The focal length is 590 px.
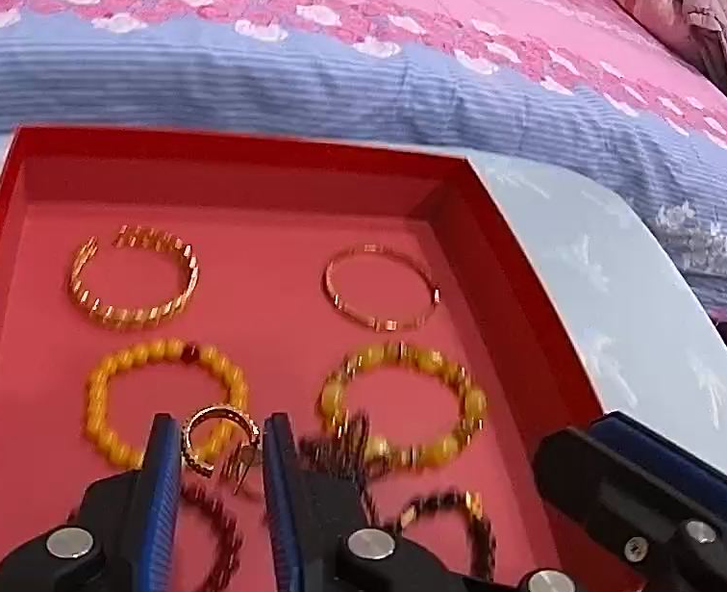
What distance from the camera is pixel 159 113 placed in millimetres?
367

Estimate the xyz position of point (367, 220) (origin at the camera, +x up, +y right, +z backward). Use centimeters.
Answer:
(4.2, 0.3, -33.6)

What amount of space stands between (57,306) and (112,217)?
0.063 meters

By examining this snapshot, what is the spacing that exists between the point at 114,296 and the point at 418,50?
0.326 metres

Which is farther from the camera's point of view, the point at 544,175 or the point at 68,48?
the point at 544,175

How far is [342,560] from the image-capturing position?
0.077 metres

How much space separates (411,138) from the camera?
1.466 ft

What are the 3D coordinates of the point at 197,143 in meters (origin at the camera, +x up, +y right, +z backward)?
(0.074, -0.079, -0.272)

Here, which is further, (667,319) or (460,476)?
(667,319)

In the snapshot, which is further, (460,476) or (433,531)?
(460,476)

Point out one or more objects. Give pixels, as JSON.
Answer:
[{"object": "thin gold bangle", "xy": [380, 287]}, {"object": "gold twisted bangle", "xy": [135, 279]}]

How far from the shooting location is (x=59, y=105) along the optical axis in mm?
334

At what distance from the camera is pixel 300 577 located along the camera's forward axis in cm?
7.6

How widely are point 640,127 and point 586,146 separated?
87 millimetres

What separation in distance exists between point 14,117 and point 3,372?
20.9 cm

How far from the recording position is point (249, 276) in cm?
28.0

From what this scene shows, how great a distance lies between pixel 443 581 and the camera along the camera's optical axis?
0.244 feet

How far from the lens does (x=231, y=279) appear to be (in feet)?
0.902
